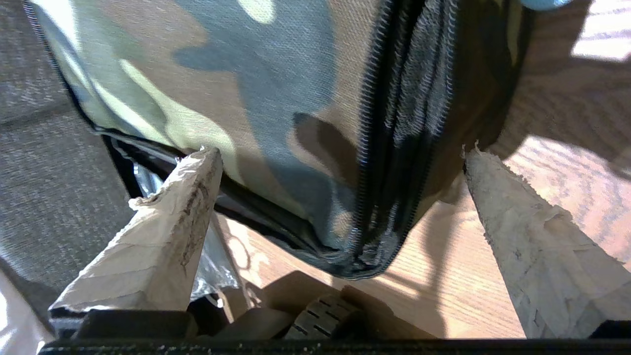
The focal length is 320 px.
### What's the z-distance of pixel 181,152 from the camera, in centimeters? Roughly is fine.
I'd say 24cm.

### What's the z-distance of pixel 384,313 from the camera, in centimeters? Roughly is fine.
I'd say 44cm.

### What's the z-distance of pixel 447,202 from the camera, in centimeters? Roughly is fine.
I'd say 31cm.

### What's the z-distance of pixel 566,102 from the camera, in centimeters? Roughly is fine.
I'd say 22cm.

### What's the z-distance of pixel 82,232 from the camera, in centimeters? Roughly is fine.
I'd say 59cm.

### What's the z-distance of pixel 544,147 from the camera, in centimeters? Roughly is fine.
I'd say 24cm.

